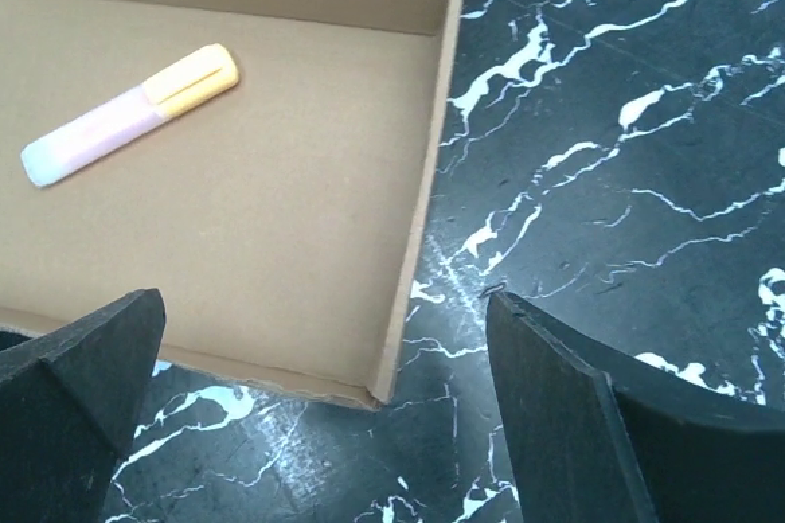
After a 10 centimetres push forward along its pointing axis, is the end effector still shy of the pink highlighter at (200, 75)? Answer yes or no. Yes.
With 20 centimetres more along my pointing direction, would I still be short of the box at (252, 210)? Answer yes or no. No.
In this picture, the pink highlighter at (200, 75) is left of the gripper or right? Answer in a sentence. Horizontally, the pink highlighter at (200, 75) is offset from the gripper to the left.
